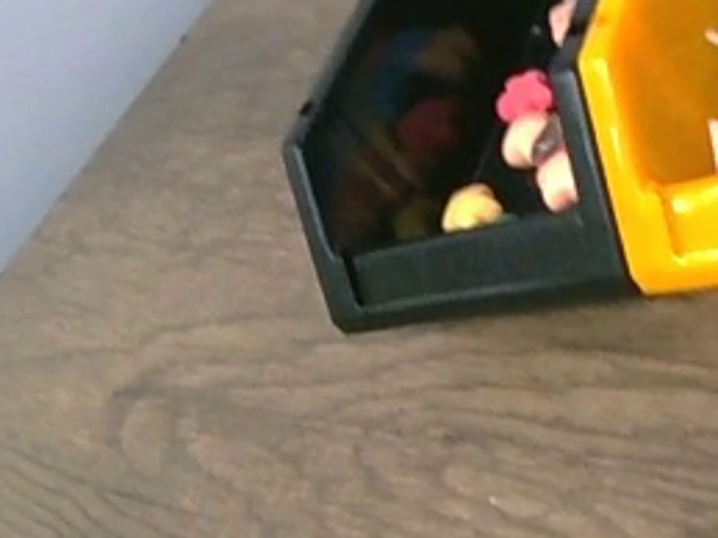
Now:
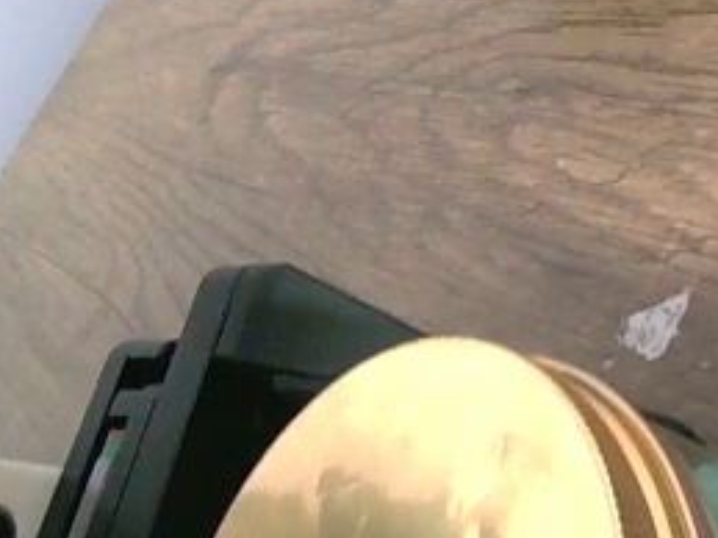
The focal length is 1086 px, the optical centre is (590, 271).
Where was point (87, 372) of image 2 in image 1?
out of view
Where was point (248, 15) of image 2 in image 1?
[152, 344]
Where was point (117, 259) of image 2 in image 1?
out of view
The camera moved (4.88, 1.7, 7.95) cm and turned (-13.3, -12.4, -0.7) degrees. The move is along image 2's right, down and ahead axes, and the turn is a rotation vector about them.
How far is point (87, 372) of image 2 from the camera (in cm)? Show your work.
Same point in image 1: out of view, so can't triangulate
Depth by eye ≈ 38.2 cm
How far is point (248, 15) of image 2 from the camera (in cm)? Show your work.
Same point in image 1: (152, 344)
Lens distortion: small
Corrected for the turn = (152, 344) rotated by (13.3, 12.4, 0.7) degrees = (405, 89)
Parallax in x = 405 - 248 = 157 px
Pixels from centre = 405 - 590 = -185 px
Depth = (focal length × move right - pixels from centre × move ahead) / parallax = (1086 × 4.88 - (-185) × 7.95) / 157 = (5299.68 - (-1470.75)) / 157 = 6770.43 / 157 = 43.1 cm
